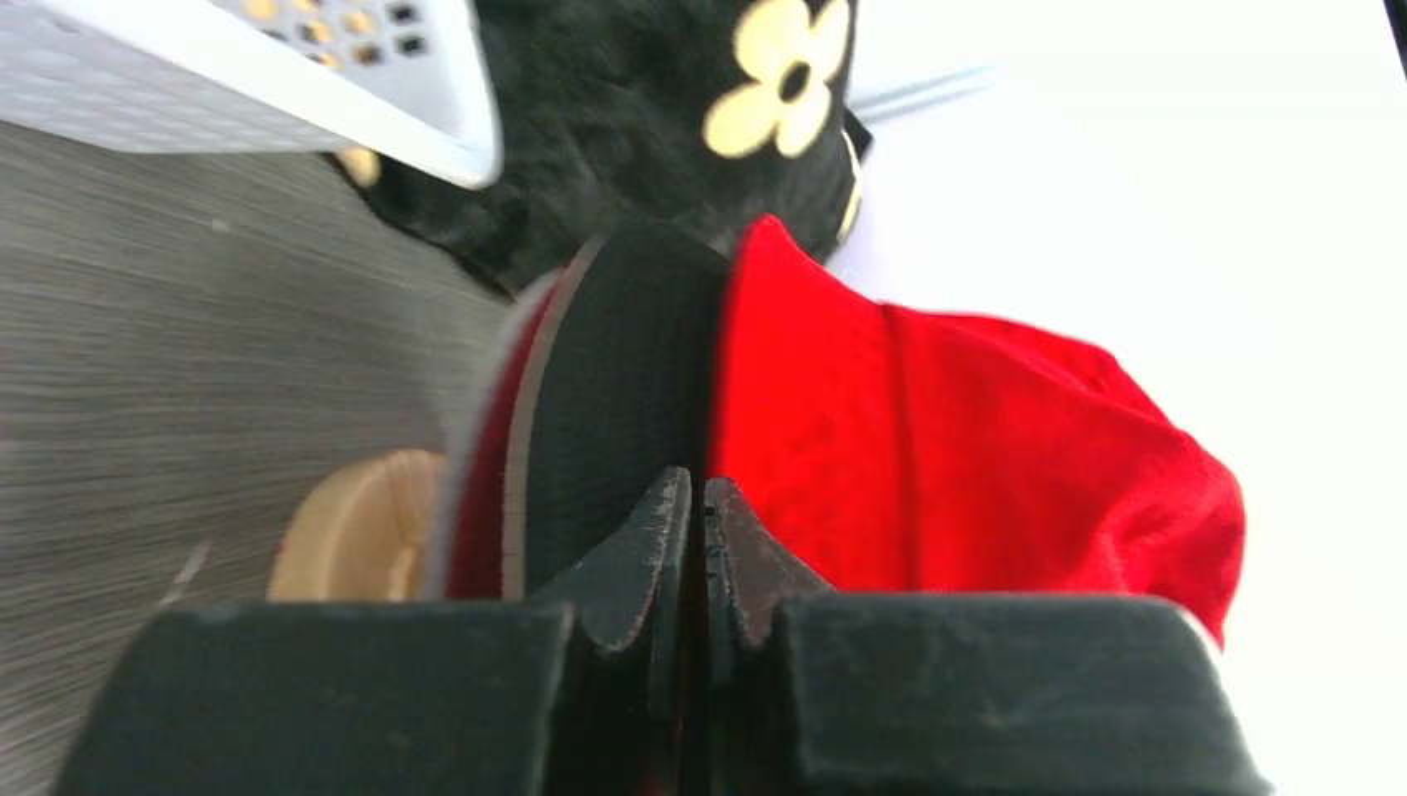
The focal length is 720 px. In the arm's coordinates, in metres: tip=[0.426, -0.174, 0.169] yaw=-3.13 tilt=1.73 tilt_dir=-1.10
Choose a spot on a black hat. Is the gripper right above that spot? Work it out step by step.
Black hat: pixel (681, 123)
Where the gripper would land: (77, 677)
Error right in the picture ≈ -0.065 m (as if seen from straight overhead; perspective puts the point's pixel right of the landing spot)
Error up in the picture ≈ 0.269 m
Picture right, in the arm's axes = (cos(yaw), sin(yaw)) = (cos(-3.13), sin(-3.13)) = (-1.000, -0.012)
Picture up, in the arm's axes = (-sin(yaw), cos(yaw)) = (0.012, -1.000)
Move = error right × picture right + error up × picture up = -0.065 × (-1.000, -0.012) + 0.269 × (0.012, -1.000) = (0.068, -0.268) m
Goal = tip + move = (0.426, -0.174) + (0.068, -0.268) = (0.494, -0.442) m
Distance to move = √(0.068² + (-0.268)²) = 0.276 m
Lined up (within 0.02 m)? 0.276 ≥ 0.02, so no
